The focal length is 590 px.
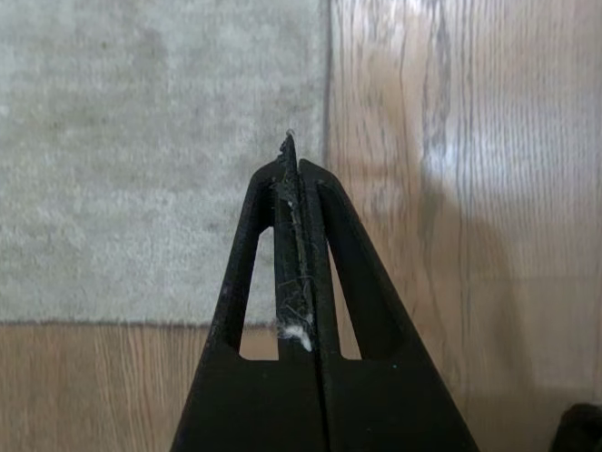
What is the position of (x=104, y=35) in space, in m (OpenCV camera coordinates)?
(-0.190, -0.184, 0.547)

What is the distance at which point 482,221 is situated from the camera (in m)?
0.605

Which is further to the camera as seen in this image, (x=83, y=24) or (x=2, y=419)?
(x=2, y=419)

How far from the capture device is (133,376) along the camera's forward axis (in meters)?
0.593

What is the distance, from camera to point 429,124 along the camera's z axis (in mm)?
591

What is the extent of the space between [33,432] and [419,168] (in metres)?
0.479

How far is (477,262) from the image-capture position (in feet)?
1.998

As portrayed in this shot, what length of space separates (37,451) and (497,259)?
51.1 cm

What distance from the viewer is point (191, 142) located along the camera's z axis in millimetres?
559

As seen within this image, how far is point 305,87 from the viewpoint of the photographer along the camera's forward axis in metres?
0.562

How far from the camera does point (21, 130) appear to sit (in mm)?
551

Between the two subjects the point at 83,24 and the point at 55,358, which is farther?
the point at 55,358

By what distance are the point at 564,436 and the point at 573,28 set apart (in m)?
0.400

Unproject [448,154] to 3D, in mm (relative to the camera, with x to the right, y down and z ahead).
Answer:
(143, -71, 596)

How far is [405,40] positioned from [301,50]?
0.104m

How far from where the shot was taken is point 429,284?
60.8 cm

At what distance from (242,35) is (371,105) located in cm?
14.3

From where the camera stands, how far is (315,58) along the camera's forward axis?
56.1cm

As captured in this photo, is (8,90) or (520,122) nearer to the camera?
(8,90)

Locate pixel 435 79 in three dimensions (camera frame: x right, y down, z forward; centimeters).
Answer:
(13.0, -14.4, 58.8)

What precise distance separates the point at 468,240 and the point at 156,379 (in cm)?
34.6
